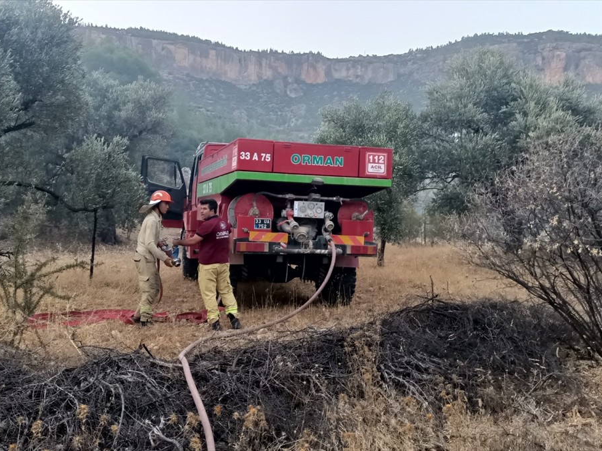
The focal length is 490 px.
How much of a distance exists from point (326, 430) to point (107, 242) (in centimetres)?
1777

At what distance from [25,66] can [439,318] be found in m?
9.10

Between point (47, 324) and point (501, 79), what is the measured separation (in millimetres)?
14513

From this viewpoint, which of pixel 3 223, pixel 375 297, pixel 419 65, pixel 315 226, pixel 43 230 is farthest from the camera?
pixel 419 65

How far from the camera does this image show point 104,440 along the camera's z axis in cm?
279

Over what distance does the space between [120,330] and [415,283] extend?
6.04 metres

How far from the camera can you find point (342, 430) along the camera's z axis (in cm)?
300

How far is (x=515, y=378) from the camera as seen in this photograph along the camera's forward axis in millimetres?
3947

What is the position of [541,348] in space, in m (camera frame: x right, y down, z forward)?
(2.06, 1.06, 4.42)

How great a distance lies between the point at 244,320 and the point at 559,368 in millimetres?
3568

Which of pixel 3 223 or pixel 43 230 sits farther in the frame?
pixel 43 230

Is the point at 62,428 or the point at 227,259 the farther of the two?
the point at 227,259

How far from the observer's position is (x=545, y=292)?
4626 mm

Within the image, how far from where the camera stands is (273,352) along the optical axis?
3.83 m

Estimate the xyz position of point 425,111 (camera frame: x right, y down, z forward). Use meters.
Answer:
(3.81, -3.53, 15.58)

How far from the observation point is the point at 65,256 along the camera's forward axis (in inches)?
496

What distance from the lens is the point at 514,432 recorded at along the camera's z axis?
9.79ft

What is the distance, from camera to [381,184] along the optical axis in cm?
700

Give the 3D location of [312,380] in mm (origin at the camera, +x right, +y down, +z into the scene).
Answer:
(77, 1108, 3545)

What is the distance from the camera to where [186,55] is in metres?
75.7

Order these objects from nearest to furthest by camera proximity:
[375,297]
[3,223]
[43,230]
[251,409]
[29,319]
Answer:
1. [251,409]
2. [29,319]
3. [375,297]
4. [3,223]
5. [43,230]

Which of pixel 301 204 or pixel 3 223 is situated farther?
pixel 3 223

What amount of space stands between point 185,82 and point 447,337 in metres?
70.7
